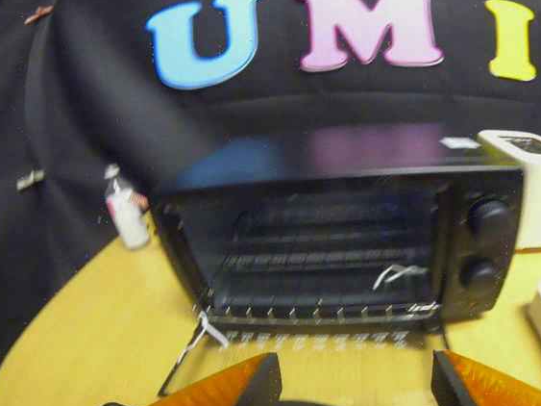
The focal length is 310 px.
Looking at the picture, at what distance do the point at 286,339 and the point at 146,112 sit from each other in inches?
29.72

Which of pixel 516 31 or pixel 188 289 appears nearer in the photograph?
pixel 188 289

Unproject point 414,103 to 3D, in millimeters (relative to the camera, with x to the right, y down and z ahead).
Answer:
(343, -298, 697)

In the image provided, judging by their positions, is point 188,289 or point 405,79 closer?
point 188,289

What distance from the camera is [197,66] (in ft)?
2.409

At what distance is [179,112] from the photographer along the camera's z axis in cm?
78.3

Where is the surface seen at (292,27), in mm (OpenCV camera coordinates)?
(19, -499, 670)

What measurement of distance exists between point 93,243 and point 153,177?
0.393 meters

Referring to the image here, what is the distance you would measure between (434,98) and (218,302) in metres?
0.725

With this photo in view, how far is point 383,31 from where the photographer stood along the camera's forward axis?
63.9 cm

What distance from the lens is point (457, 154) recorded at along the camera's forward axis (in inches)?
9.49

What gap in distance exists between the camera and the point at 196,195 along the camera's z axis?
270 mm

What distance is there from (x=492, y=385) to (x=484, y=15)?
0.953 meters

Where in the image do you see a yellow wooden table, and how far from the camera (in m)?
(115, 334), 0.383 m

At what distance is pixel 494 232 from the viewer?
202 millimetres

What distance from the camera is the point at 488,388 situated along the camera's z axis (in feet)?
0.250

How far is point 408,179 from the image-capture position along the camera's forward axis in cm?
22.1

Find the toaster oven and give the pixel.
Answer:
(346,241)

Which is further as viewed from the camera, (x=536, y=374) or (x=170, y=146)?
(x=170, y=146)
